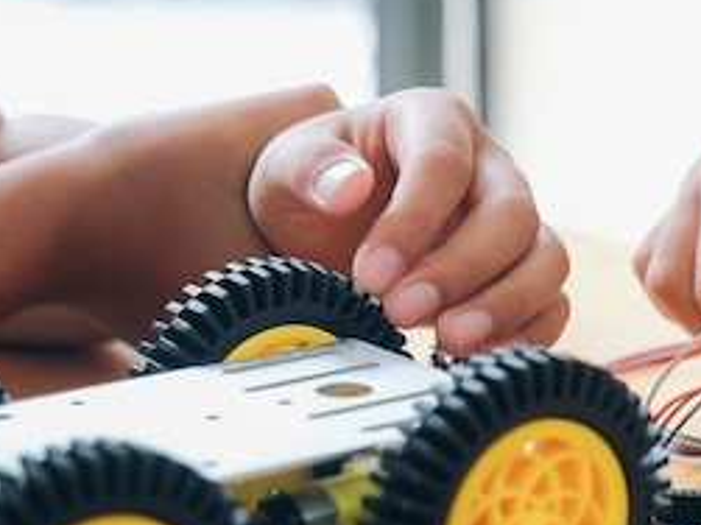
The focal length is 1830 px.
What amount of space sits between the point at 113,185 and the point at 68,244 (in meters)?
0.04

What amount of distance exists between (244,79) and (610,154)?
1.47 ft

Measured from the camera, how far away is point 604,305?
3.37 ft

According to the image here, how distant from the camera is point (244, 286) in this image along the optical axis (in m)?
0.61

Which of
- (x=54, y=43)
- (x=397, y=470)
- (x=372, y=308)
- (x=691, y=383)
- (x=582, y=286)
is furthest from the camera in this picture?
(x=54, y=43)

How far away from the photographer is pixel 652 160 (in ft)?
6.69

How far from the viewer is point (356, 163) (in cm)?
79

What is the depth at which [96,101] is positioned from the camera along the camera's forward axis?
6.81 ft

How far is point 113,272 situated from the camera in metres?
0.90

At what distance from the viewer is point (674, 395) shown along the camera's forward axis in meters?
0.84

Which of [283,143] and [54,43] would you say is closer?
[283,143]

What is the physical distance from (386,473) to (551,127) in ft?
5.63

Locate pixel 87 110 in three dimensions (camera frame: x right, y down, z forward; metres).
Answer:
(-0.29, -0.17, 2.04)

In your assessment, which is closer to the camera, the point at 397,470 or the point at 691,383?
the point at 397,470

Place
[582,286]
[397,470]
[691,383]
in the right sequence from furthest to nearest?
1. [582,286]
2. [691,383]
3. [397,470]

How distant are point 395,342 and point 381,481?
14 centimetres

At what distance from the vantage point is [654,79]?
2.02 m

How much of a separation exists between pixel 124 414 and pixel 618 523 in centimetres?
14

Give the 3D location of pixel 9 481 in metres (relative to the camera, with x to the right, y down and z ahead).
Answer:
(-0.08, 0.05, 0.43)

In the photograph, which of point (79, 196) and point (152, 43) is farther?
point (152, 43)

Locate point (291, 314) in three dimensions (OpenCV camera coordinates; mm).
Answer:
(-20, 17, 618)

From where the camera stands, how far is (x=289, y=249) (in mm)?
871

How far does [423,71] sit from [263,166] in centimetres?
130
